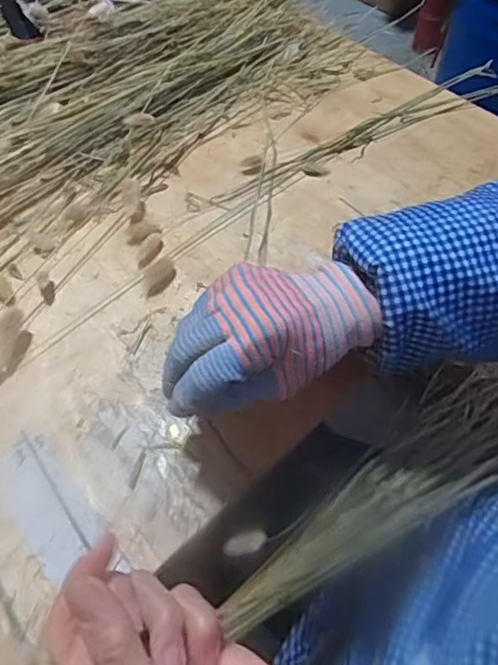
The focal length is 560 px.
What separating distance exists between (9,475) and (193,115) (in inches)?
14.96

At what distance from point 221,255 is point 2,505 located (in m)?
0.238

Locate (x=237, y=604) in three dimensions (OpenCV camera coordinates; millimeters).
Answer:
(-7, 123, 321)

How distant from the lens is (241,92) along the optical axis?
0.594 metres

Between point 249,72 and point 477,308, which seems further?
point 249,72

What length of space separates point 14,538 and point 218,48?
0.505 metres

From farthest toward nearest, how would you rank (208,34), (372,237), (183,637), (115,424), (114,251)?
(208,34) > (114,251) > (115,424) > (372,237) > (183,637)

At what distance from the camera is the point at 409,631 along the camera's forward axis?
1.388ft

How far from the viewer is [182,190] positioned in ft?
1.709

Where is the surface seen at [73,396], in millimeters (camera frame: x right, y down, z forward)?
(-126, 38, 424)

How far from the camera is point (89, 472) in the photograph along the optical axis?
0.401 m

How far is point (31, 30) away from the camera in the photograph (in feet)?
1.917

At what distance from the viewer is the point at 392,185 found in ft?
1.740

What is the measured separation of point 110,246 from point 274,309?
21.8cm

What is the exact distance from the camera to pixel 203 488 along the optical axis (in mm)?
398

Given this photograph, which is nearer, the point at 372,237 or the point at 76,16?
the point at 372,237

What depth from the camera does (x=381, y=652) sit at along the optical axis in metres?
0.426

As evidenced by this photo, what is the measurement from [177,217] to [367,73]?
0.322 m

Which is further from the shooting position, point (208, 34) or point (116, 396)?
point (208, 34)

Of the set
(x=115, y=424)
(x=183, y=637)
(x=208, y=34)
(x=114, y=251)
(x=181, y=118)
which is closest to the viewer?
(x=183, y=637)

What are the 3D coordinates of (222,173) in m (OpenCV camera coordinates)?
(-0.027, -0.163, 0.537)

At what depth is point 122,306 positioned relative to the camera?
1.505 feet

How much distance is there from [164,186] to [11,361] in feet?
0.684
